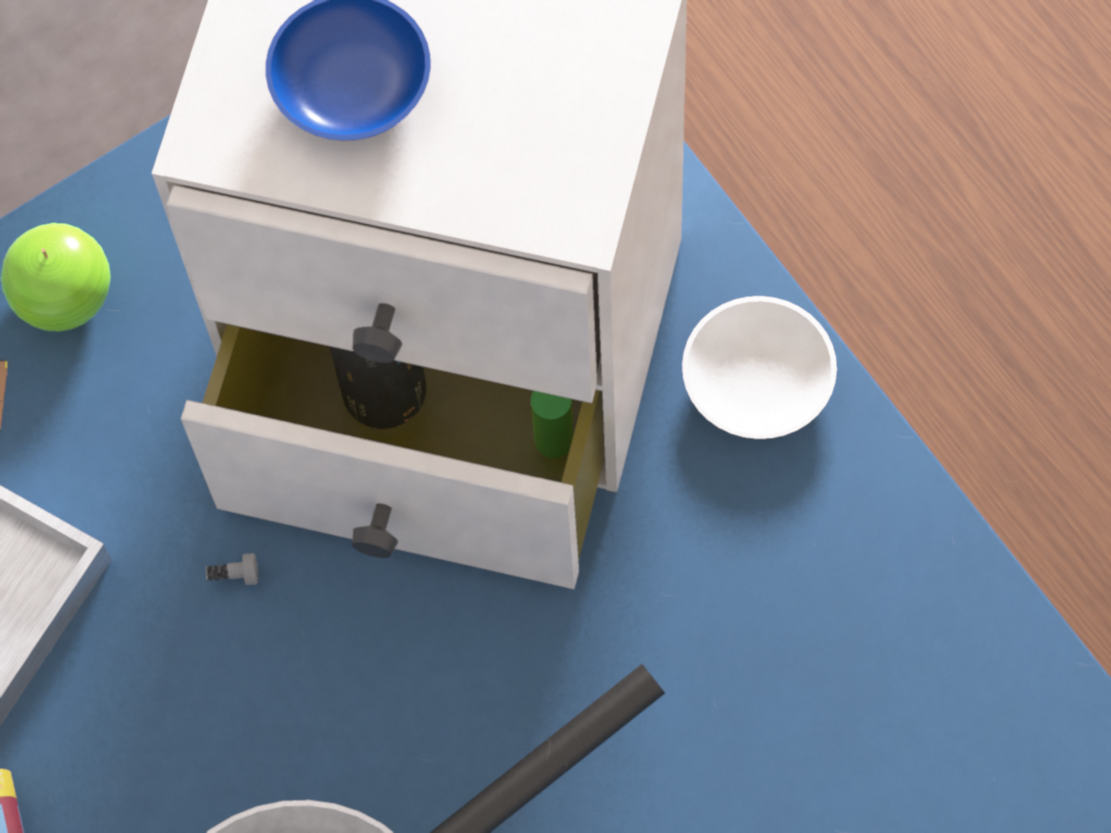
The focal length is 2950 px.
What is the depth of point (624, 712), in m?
1.66
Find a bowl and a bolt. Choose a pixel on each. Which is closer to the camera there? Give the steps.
Bowl: at (347, 68), depth ≈ 156.7 cm
Bolt: at (235, 570), depth ≈ 180.7 cm
Comparison: 156.7 < 180.7
Closer to the camera: bowl
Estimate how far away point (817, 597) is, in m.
1.80
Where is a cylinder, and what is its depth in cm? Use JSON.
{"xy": [552, 424], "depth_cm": 177.9}
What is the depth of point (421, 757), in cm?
177.5
